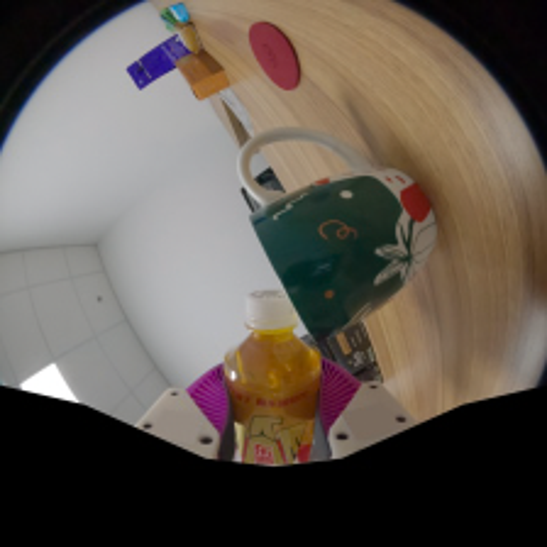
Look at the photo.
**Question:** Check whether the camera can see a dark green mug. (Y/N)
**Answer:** Y

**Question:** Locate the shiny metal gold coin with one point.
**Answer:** Not found

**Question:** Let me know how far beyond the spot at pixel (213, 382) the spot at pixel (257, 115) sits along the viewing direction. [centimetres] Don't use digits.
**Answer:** Twenty-three centimetres

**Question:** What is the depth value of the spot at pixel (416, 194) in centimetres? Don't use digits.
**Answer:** Nine centimetres

